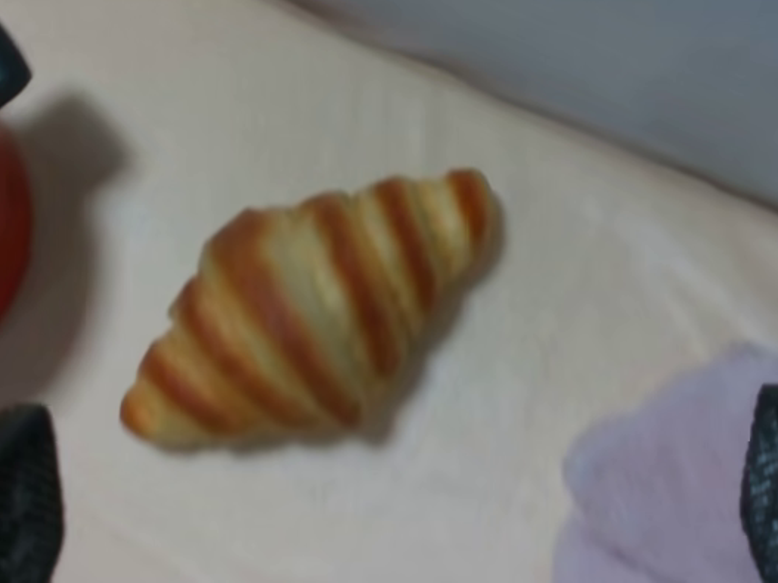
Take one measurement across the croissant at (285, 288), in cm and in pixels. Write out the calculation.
Real size ~ 8.3 cm
Edge pixels: (211, 238), (403, 370)
Apparent size = sqrt((403 - 211)**2 + (370 - 238)**2) = 233 px
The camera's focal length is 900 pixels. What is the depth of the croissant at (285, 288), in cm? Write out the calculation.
Distance from the camera = focal length * real size / apparent size = 900 * 8.3 / 233 = 32.1 cm
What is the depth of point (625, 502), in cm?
25.5
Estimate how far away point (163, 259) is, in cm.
35.1
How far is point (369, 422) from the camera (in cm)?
33.0
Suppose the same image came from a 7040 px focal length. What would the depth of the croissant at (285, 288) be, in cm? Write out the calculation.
Distance from the camera = focal length * real size / apparent size = 7040 * 8.3 / 233 = 250.8 cm
